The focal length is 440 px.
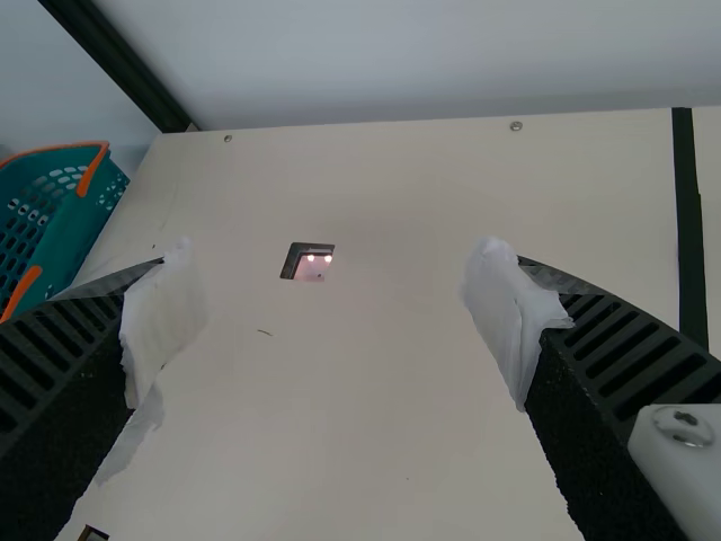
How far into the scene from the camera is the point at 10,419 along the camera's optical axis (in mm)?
60

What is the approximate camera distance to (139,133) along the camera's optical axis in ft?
2.86

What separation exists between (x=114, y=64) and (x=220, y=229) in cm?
32.0

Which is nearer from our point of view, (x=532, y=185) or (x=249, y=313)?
(x=532, y=185)

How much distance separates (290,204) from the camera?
598 millimetres

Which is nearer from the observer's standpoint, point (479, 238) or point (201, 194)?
point (479, 238)

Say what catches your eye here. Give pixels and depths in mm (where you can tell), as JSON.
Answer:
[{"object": "cream table", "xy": [338, 440], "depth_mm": 432}, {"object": "scanner window", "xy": [310, 265]}]

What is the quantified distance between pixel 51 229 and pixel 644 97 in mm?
822

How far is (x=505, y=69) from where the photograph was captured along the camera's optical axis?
0.55m

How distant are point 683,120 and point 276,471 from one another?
55.6cm

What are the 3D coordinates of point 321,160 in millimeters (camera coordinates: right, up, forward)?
(-56, 152, 615)

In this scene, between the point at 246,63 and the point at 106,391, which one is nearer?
the point at 106,391

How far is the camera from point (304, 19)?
0.56 meters

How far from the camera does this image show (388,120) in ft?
2.22

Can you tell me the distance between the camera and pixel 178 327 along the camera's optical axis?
0.309ft

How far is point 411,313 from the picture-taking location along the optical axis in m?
0.47

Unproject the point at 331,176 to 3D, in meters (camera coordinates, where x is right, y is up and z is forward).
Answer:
(-0.040, 0.126, 0.595)
